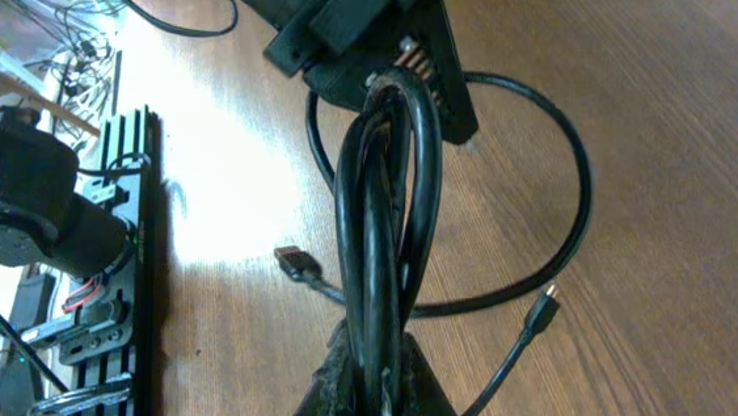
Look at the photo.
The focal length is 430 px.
the spot at x=483, y=118 observed depth (cm)	40.9
the spot at x=252, y=261 depth value (cm)	39.8
depth reading for the spot at x=214, y=64 (cm)	55.9
measured depth of the spot at x=274, y=34 (cm)	55.9
extra depth of the spot at x=110, y=13 over the spot at x=513, y=269 (cm)	185.8
distance from camera to the spot at x=22, y=0 (cm)	201.6
